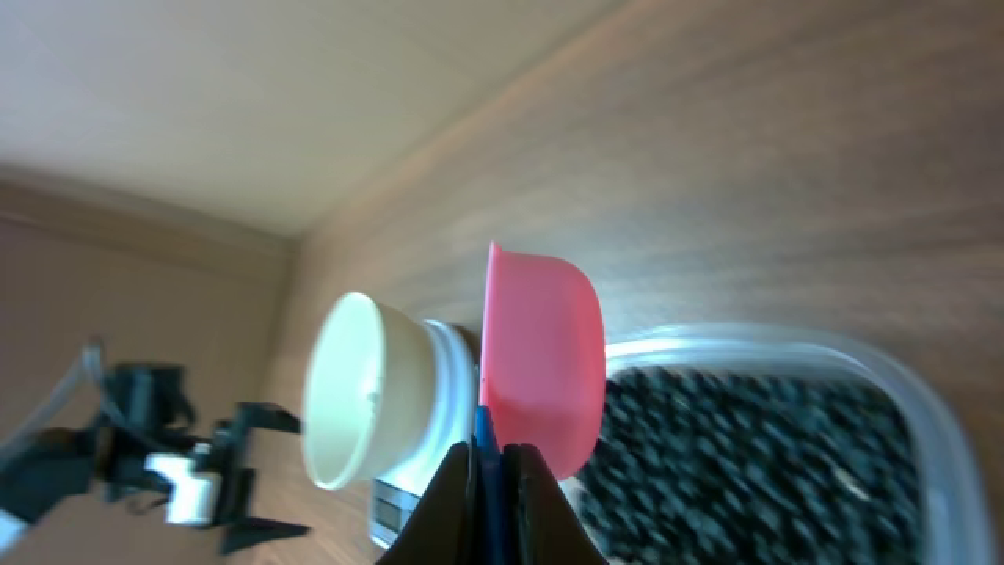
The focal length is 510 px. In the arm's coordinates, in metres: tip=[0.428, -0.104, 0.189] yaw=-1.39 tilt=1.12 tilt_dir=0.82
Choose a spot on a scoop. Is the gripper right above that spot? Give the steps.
Scoop: at (542, 361)
Spot straight below the gripper: (830, 476)
Gap right in the image ≈ -0.013 m
Gap up in the image ≈ 0.027 m
Image right, in the arm's axes = (cos(yaw), sin(yaw)) = (cos(-1.39), sin(-1.39)) = (0.180, -0.984)
Image up, in the arm's axes = (-sin(yaw), cos(yaw)) = (0.984, 0.180)
Move = gap right * image right + gap up * image up = -0.013 * (0.180, -0.984) + 0.027 * (0.984, 0.180) = (0.024, 0.018) m
Target = tip + move = (0.428, -0.104) + (0.024, 0.018) = (0.452, -0.086) m
Distance to move = sqrt(0.024^2 + 0.018^2) = 0.030 m
Lined up (within 0.02 m)? 0.030 >= 0.02, so no
